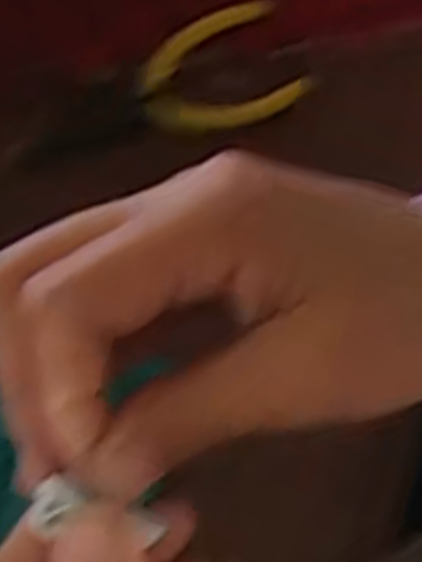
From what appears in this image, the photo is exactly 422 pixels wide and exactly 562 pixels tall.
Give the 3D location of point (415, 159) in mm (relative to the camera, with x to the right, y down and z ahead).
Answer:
(90, -53, 482)

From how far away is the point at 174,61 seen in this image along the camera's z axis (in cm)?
46.1

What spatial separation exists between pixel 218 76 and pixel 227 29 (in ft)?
0.064

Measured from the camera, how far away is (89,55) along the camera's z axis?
0.477 meters

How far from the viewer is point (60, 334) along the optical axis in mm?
236

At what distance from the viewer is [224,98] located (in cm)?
46.2

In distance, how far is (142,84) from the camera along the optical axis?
0.454 meters

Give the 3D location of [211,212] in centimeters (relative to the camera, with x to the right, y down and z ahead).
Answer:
(0.0, -1.5, 24.0)

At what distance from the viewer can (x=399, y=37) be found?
1.530 feet

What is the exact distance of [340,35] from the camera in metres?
0.462

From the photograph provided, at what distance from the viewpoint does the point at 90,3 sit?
1.614 feet

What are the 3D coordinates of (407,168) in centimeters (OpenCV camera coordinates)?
(8.7, -4.9, 48.3)

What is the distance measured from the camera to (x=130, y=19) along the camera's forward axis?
1.602 feet
